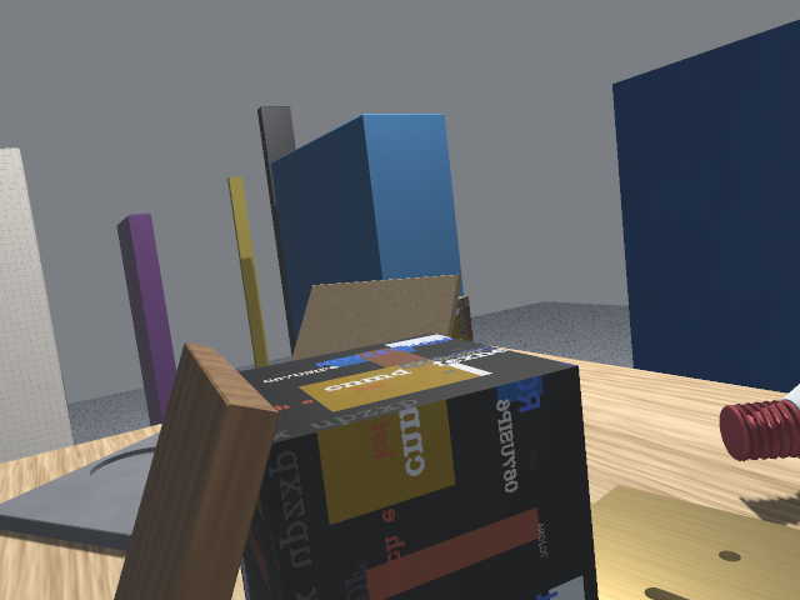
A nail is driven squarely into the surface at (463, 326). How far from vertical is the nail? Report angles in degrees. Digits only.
90
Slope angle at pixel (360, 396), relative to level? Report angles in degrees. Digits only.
0
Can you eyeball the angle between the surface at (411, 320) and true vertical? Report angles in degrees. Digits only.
35
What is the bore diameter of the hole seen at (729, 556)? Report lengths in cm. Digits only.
0.7
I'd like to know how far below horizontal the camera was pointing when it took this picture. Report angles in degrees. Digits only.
6
